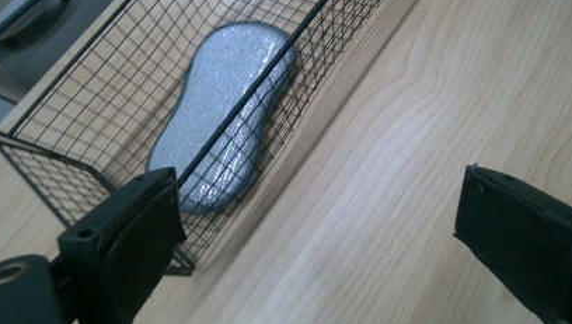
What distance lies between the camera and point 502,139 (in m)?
0.197

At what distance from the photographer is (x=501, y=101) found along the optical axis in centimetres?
20.5

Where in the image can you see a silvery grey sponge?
(222, 112)

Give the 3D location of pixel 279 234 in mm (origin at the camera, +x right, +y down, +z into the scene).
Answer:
(-4, 51, 214)

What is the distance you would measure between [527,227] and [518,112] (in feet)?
0.558

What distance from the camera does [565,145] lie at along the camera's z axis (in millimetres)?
187

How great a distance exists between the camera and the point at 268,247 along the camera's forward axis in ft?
0.699

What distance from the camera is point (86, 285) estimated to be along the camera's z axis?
58 mm

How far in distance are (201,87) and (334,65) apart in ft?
0.365

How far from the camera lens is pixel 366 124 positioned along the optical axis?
224 millimetres

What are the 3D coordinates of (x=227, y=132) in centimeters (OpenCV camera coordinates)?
(-4.3, -2.2, 22.7)

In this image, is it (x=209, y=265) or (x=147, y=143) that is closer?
(x=209, y=265)

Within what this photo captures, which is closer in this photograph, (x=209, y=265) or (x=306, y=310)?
(x=306, y=310)

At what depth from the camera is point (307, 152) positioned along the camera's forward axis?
0.751 feet

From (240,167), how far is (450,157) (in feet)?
0.471

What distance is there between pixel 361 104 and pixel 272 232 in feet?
0.378

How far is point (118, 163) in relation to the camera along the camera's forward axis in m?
0.273

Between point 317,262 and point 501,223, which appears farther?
point 317,262
